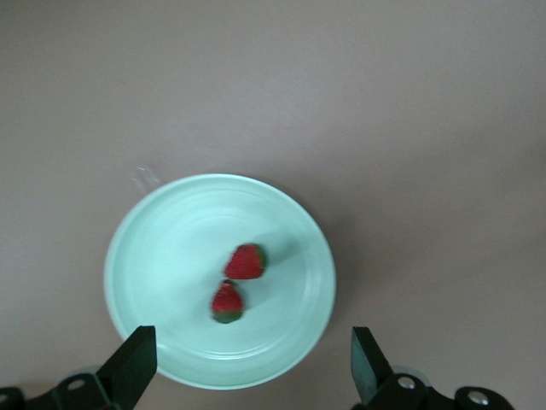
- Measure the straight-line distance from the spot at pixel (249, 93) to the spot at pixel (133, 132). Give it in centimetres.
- ~10.9 cm
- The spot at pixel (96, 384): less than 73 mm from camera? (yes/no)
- no
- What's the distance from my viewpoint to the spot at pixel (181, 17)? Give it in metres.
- ~0.279 m
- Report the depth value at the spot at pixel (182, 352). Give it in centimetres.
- ~30.9 cm
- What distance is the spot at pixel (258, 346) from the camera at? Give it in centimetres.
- ~31.3 cm
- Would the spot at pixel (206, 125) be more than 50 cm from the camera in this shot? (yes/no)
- no
